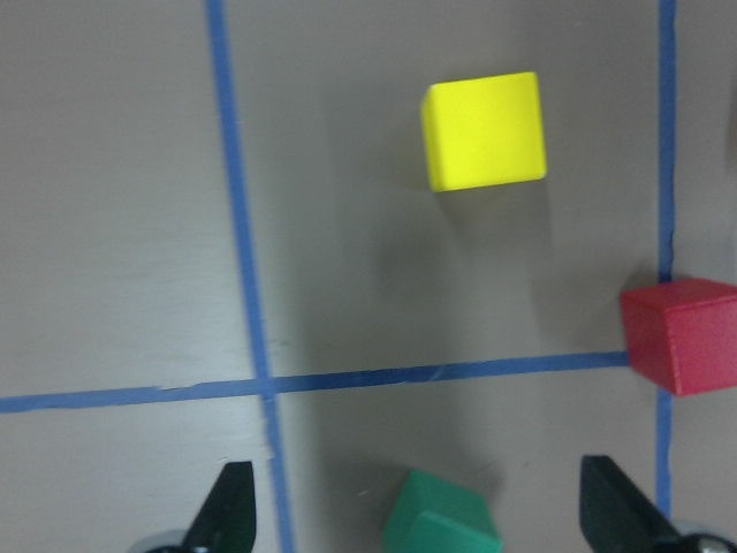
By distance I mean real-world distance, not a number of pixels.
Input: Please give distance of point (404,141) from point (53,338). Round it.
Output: approx. 23 cm
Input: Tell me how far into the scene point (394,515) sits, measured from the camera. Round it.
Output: approx. 32 cm
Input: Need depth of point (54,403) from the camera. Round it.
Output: approx. 32 cm
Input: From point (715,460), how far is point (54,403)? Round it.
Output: approx. 41 cm
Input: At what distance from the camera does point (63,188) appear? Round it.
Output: approx. 30 cm
